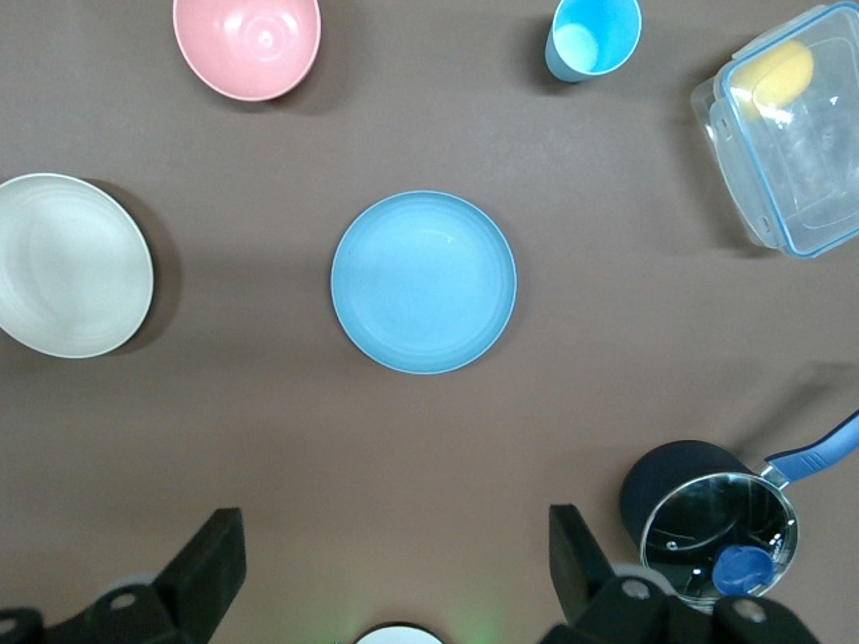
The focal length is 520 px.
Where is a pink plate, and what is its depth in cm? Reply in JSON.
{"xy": [251, 50], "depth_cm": 52.1}
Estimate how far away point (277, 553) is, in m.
0.639
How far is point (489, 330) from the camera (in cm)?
57.4
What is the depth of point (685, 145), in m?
0.543
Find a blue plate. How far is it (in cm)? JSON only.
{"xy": [424, 269], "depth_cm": 56.6}
